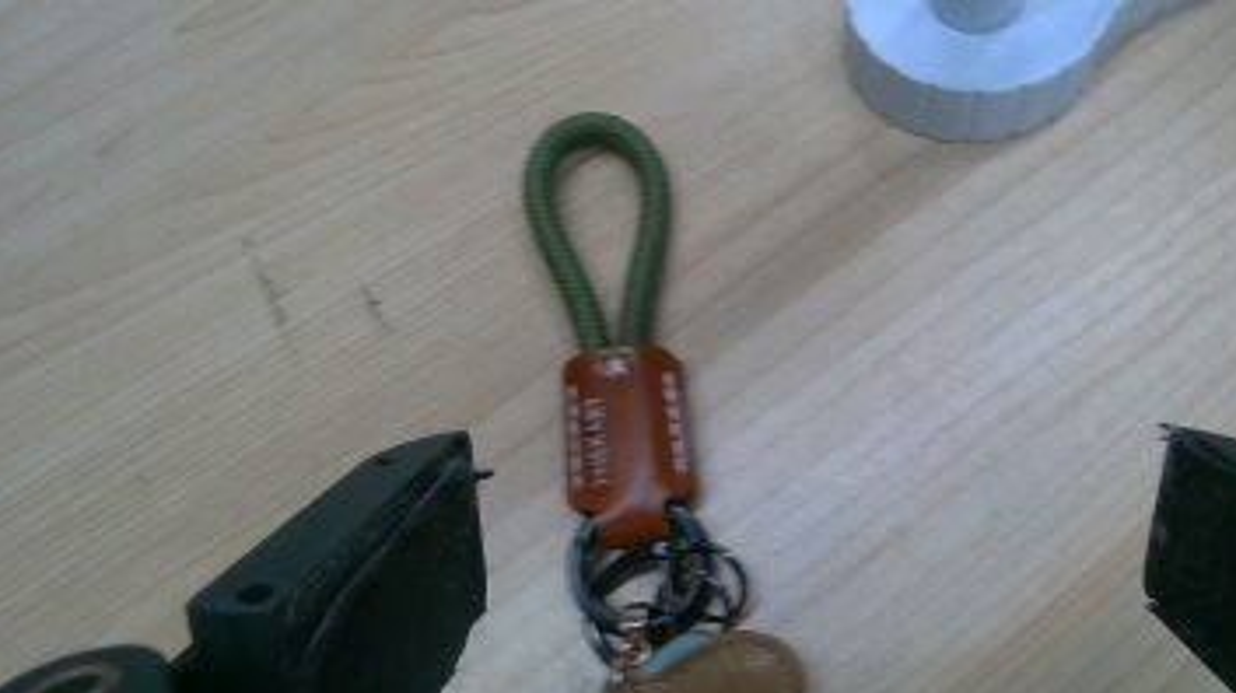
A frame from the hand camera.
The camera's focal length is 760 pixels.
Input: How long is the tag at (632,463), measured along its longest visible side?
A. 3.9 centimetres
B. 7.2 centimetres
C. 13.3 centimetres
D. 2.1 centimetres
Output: A
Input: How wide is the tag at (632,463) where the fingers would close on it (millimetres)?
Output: 23 millimetres
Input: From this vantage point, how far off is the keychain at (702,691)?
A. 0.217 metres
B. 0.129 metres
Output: B
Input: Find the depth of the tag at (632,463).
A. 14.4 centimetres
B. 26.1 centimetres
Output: A
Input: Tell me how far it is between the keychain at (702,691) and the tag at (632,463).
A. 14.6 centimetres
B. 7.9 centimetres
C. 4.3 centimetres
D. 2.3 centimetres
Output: C
